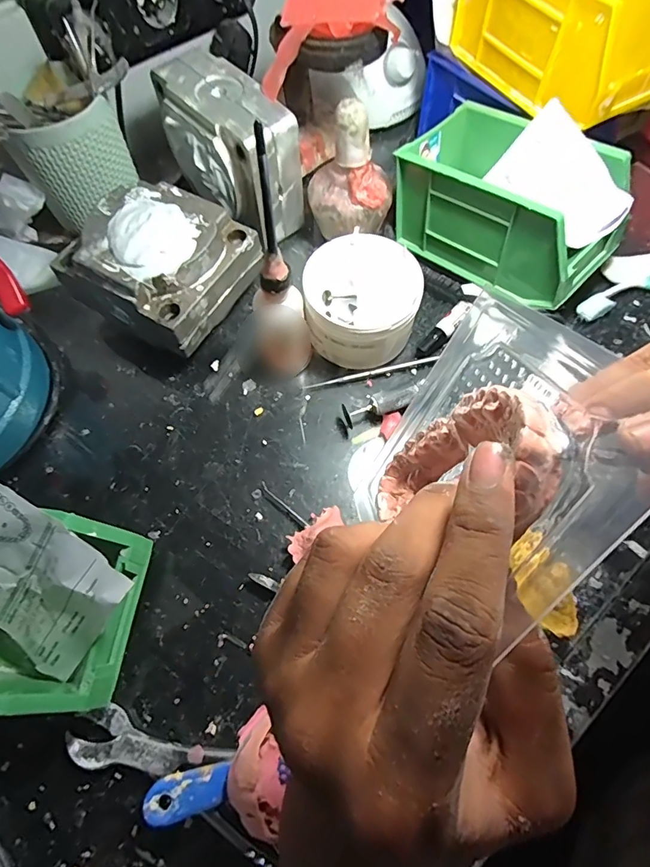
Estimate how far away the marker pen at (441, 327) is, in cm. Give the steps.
Opposite edges: (469, 302), (418, 358)
Physical span across the line of sight ≈ 6.6 cm
Span in pixels = √((469 - 418)² + (358 - 302)²) = 76 px
Focal length ≈ 460 px
Depth = focal length × physical span / span in pixels = 460 × 6.6 / 76 = 39.9 cm
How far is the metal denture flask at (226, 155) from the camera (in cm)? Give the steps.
Opposite edges: (191, 51), (285, 238)
Physical span across the line of sight ≈ 18.9 cm
Span in pixels = √((285 - 191)² + (238 - 51)²) = 209 px
Depth = focal length × physical span / span in pixels = 460 × 18.9 / 209 = 41.6 cm
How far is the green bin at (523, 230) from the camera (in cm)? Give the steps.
Opposite edges: (394, 157), (625, 230)
Physical span across the line of sight ≈ 20.9 cm
Span in pixels = √((625 - 394)² + (230 - 157)²) = 242 px
Depth = focal length × physical span / span in pixels = 460 × 20.9 / 242 = 39.7 cm
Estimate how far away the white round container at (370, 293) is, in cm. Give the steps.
Opposite edges: (357, 231), (357, 370)
Physical span across the line of sight ≈ 11.5 cm
Span in pixels = 370 - 231 = 139 px
Depth = focal length × physical span / span in pixels = 460 × 11.5 / 139 = 38.1 cm
